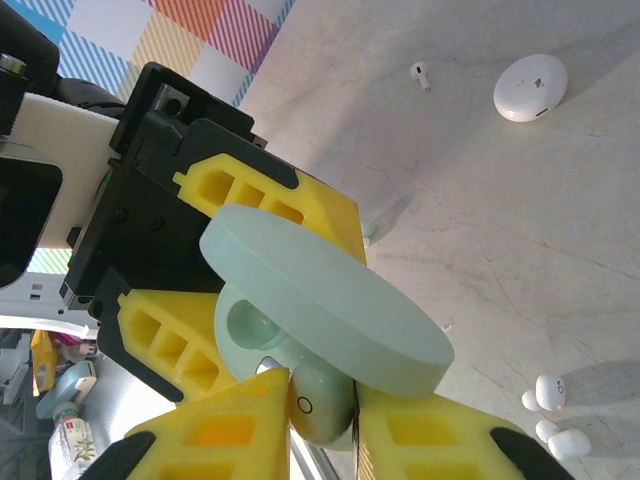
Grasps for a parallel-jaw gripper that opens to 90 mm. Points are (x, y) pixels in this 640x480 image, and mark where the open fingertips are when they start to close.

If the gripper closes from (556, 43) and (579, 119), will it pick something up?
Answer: No

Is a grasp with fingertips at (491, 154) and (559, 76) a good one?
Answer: No

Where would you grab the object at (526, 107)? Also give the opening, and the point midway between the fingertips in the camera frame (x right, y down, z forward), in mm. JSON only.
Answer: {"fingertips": [[488, 123], [583, 60]], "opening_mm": 72, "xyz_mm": [165, -112, 295]}

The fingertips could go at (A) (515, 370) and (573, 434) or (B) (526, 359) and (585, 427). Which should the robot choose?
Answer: B

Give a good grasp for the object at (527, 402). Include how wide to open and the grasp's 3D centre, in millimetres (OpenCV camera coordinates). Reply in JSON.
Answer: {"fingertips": [[511, 402], [580, 384]], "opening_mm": 43, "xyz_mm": [143, 95, 243]}

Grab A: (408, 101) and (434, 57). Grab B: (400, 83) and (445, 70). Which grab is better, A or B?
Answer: B

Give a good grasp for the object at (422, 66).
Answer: [[405, 85], [438, 71]]

